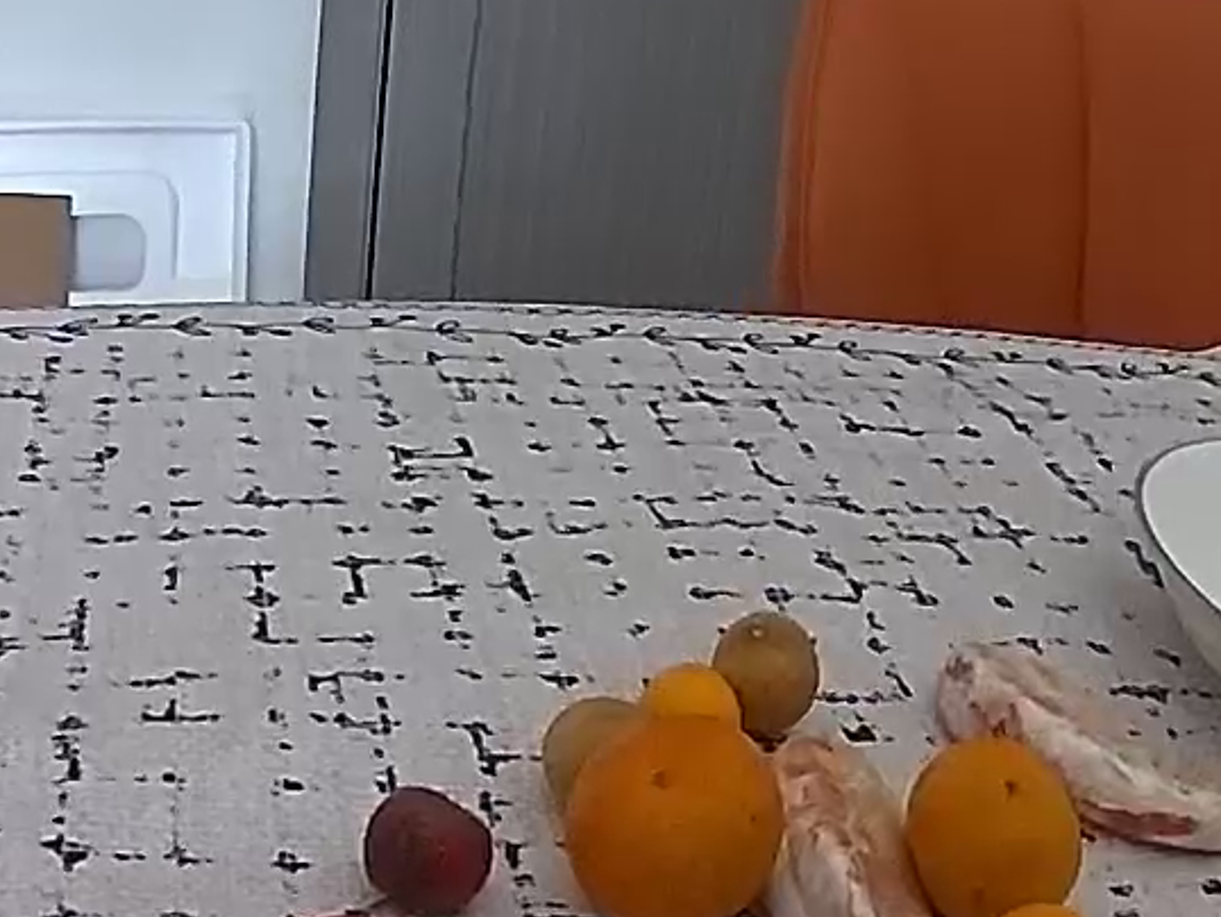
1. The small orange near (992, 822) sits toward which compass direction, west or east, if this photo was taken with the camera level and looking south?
west
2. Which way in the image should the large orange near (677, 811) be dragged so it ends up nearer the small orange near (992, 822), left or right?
right
